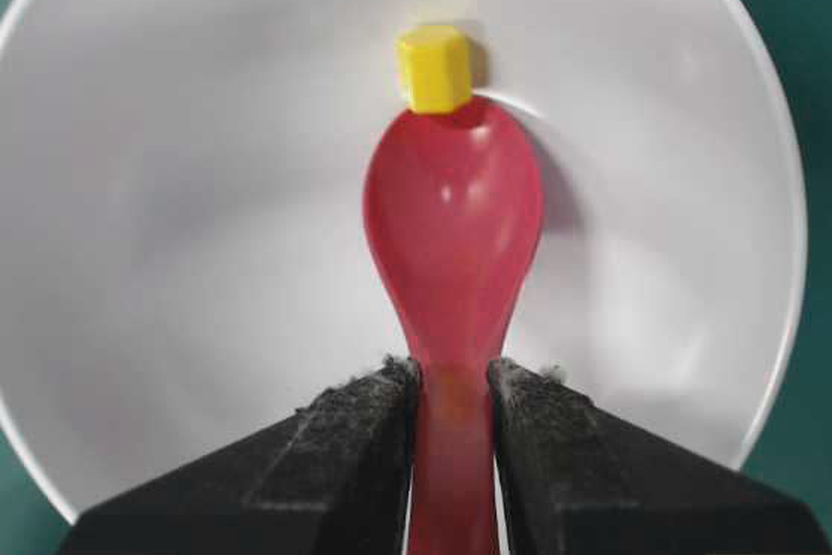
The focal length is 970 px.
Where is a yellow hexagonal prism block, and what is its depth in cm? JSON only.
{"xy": [434, 67], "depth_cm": 19.7}
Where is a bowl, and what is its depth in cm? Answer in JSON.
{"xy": [196, 202], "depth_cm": 22.0}
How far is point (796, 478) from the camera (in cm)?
23.5
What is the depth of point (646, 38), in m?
0.186
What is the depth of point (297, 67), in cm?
21.7
